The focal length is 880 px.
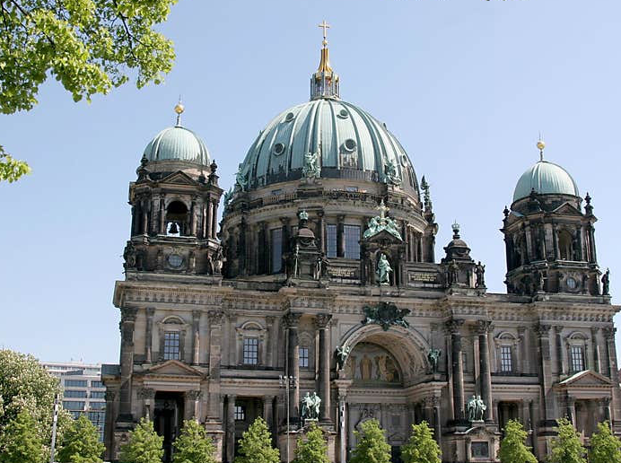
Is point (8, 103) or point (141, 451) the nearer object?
point (8, 103)

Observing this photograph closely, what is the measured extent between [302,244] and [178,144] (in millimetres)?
12963

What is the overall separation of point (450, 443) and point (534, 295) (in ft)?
49.3

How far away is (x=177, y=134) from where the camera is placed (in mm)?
72557

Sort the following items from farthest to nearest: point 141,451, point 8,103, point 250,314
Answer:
1. point 250,314
2. point 141,451
3. point 8,103

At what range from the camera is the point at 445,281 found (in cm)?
7285

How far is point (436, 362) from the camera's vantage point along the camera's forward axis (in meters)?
69.6

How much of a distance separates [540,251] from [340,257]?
1740 cm

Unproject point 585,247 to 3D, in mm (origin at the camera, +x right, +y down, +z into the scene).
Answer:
(24189, 1385, 77620)

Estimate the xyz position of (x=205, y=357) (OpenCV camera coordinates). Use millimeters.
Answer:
(-7834, 9371, 65658)

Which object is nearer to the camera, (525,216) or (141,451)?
(141,451)

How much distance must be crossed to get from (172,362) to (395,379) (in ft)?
67.1

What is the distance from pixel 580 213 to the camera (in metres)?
77.6

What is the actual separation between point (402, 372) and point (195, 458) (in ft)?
71.7

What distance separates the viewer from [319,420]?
65454mm

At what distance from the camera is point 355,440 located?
235 feet

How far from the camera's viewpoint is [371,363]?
74266 millimetres

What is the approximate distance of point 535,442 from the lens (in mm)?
70843

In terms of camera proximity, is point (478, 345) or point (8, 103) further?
point (478, 345)

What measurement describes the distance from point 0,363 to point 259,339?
26153 millimetres

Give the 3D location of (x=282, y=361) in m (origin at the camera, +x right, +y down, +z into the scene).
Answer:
(-2.17, 9.97, 67.87)

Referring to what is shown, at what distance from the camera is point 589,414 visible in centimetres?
7339

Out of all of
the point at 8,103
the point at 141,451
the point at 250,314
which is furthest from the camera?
the point at 250,314
